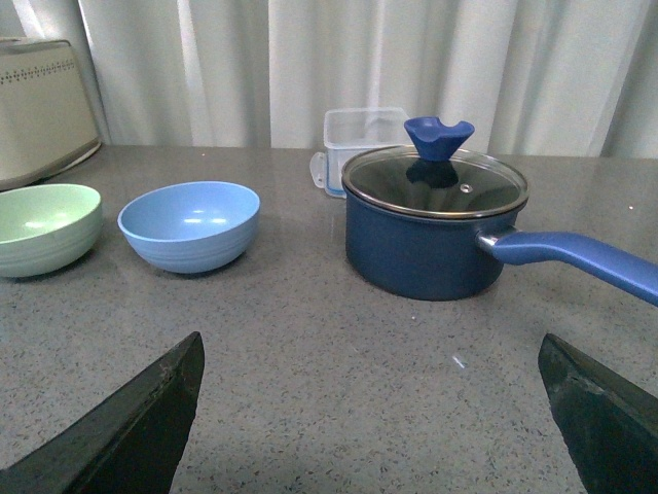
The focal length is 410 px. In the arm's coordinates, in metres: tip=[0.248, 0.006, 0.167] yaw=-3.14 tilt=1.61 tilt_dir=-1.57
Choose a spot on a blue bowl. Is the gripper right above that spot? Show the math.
Blue bowl: at (192, 226)
Where the gripper would land: below the picture
Gap right in the picture ≈ -0.164 m
Gap up in the picture ≈ 0.337 m
Picture right, in the arm's axes = (cos(yaw), sin(yaw)) = (cos(-3.14), sin(-3.14)) = (-1.000, -0.002)
Picture up, in the arm's axes = (-sin(yaw), cos(yaw)) = (0.002, -1.000)
Move = gap right × picture right + gap up × picture up = -0.164 × (-1.000, -0.002) + 0.337 × (0.002, -1.000) = (0.165, -0.337) m
New position = tip + move = (0.248, 0.006) + (0.165, -0.337) = (0.413, -0.331) m
Distance to move = √(0.165² + (-0.337)²) = 0.375 m
Lined up (within 0.02 m)? 0.375 ≥ 0.02, so no
